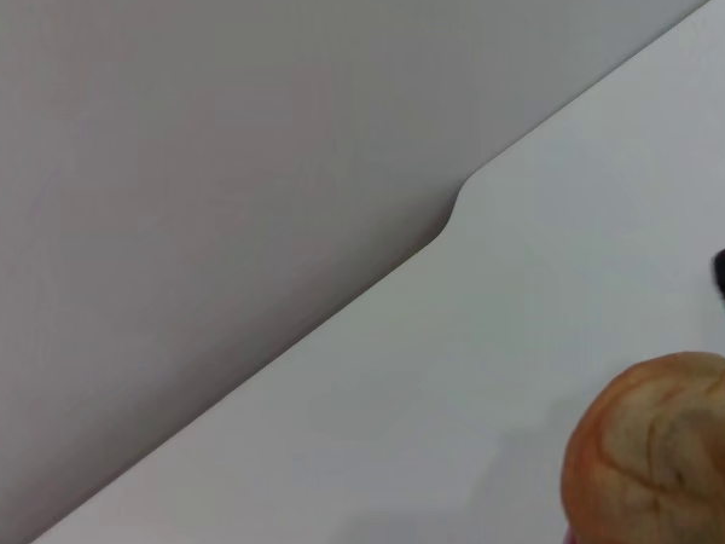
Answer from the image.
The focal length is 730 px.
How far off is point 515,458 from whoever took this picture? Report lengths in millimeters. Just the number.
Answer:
358
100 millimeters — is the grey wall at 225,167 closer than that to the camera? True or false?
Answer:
false
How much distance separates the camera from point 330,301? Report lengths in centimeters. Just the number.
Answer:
46.9
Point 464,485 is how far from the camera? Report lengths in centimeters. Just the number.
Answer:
35.4
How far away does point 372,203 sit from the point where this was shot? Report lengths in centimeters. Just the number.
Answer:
44.4
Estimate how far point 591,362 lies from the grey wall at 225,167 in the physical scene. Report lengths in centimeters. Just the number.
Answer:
21.1
